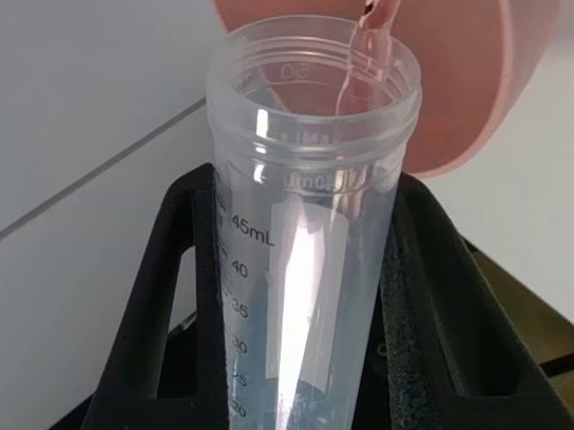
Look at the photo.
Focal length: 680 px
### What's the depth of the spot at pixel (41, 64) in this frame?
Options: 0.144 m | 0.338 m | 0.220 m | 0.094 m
0.338 m

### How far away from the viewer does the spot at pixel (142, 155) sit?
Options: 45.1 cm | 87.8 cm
45.1 cm

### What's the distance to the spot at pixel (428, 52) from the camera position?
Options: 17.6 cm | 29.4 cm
29.4 cm

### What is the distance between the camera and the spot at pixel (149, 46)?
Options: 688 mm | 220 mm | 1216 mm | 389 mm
389 mm

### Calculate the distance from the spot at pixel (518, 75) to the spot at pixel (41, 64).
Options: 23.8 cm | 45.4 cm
23.8 cm

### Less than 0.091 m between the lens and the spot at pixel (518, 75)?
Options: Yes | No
No

